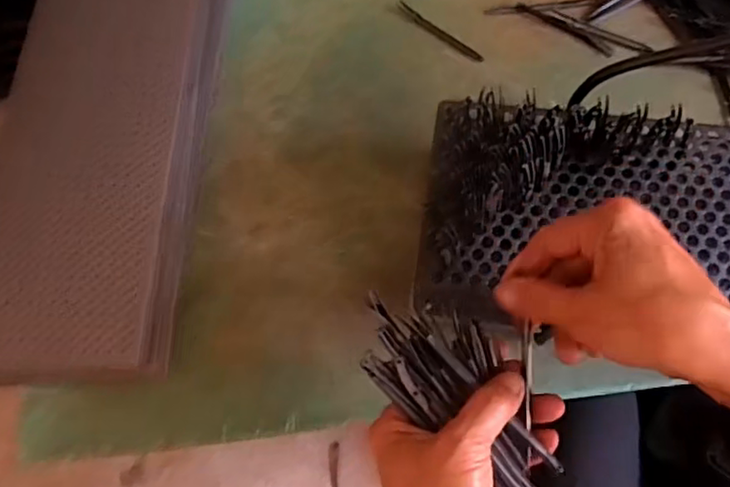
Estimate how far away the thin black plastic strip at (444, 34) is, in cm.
55.8
